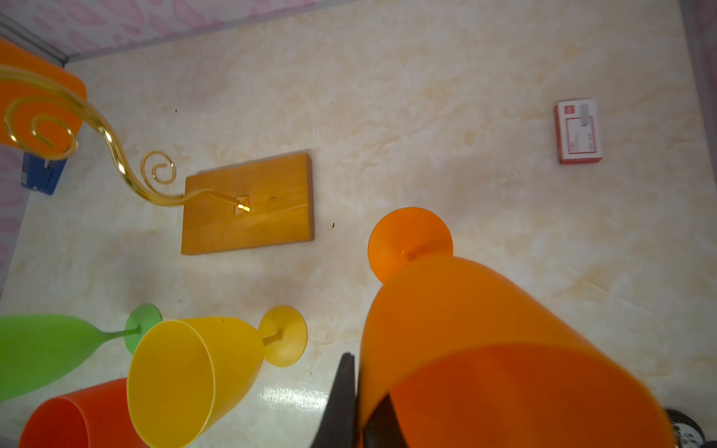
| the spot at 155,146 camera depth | 46.9 cm |
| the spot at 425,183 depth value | 33.8 cm |
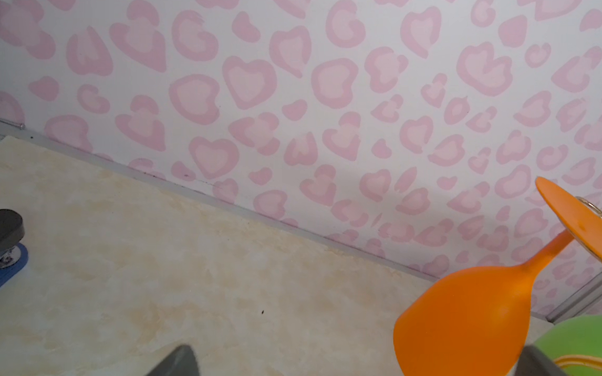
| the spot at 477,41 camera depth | 46.8 cm |
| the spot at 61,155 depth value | 52.2 cm |
